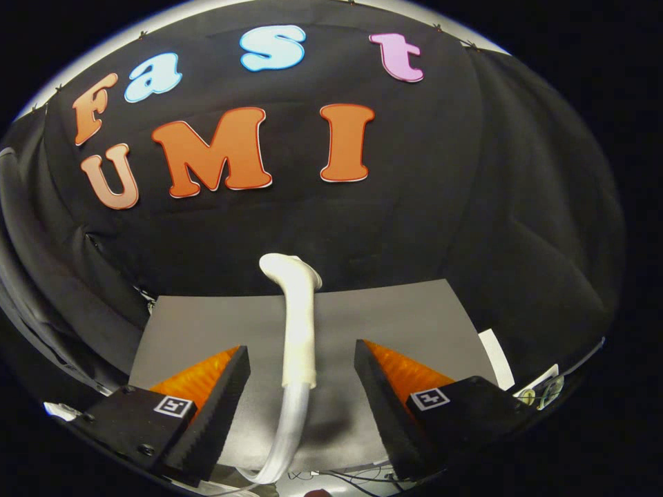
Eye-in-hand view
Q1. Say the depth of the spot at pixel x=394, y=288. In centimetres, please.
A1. 37.8 cm

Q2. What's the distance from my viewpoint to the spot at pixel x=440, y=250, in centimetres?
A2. 112.2 cm

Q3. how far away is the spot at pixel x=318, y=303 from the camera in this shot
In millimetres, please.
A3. 340 mm

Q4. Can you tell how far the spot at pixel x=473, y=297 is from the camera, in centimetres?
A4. 103.9 cm

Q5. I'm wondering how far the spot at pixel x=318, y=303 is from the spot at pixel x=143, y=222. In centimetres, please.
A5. 78.6 cm

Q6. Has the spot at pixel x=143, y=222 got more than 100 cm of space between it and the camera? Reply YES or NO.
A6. NO

